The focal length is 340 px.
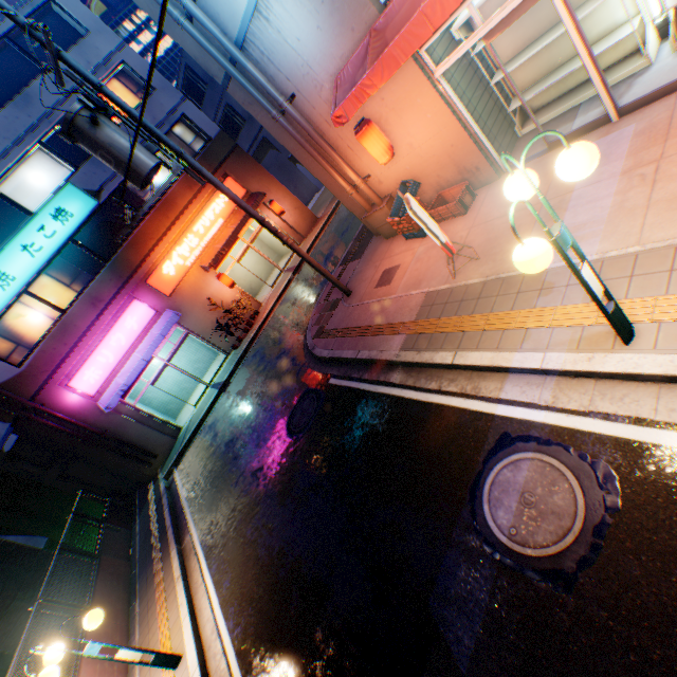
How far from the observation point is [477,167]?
7.32 meters

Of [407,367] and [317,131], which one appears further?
[317,131]

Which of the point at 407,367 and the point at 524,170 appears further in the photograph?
the point at 407,367

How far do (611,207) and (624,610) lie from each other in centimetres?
470

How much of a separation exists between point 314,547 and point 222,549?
348 centimetres

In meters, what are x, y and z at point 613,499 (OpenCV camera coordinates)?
(2.53, 1.49, 3.12)

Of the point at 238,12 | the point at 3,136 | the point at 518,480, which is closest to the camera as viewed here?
the point at 518,480

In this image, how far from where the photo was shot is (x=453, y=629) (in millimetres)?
3506

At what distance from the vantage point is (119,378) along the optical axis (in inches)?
595

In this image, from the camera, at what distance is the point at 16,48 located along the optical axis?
13.8 meters

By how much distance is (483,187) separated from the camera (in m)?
7.64

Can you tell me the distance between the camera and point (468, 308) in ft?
19.0

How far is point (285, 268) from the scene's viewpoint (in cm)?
1973

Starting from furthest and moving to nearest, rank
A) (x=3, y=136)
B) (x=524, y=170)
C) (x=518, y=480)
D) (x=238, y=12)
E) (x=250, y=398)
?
(x=3, y=136) → (x=250, y=398) → (x=238, y=12) → (x=518, y=480) → (x=524, y=170)

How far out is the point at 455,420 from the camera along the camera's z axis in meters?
4.95

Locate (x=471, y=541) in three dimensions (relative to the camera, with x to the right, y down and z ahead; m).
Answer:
(1.51, 2.31, 3.86)

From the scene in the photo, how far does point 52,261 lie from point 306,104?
42.6 ft

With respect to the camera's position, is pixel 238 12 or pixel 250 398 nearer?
pixel 238 12

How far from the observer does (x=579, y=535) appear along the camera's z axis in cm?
316

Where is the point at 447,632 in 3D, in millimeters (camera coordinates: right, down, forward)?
(1142, 3062, 3531)

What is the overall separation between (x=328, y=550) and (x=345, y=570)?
53cm

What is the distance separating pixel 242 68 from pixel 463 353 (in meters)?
7.75

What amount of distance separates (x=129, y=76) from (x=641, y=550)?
2314cm
